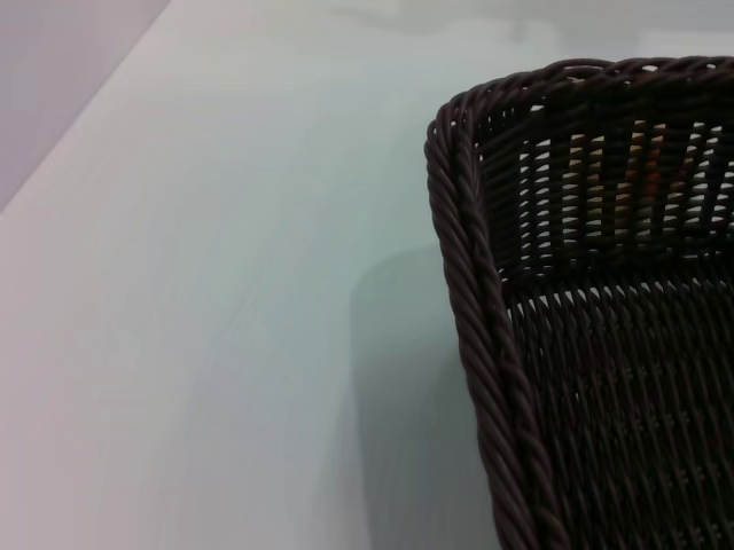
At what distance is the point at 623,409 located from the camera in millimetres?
290

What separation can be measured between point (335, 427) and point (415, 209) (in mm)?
143

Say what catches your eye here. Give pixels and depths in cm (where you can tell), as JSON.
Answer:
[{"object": "weave", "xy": [626, 172], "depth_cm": 30.7}, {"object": "table", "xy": [207, 287], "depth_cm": 37.2}, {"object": "basket", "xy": [481, 311]}]

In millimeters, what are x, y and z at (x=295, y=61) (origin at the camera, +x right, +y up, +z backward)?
(-47, 159, -514)

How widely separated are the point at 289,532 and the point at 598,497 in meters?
0.120

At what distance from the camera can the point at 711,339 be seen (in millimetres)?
311

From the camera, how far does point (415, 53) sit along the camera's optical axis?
502mm

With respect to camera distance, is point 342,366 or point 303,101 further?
point 303,101

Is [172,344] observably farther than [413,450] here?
Yes

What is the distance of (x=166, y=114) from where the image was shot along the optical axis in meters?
0.486

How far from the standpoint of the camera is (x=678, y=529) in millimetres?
258

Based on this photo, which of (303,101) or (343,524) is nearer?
(343,524)

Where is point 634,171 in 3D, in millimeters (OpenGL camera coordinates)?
(120, 47, -307)

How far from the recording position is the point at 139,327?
0.358 m

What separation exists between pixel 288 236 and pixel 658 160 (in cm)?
19.2

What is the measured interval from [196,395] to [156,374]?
0.026m

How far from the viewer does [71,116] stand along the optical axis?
1.596ft

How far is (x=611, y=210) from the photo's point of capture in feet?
1.051
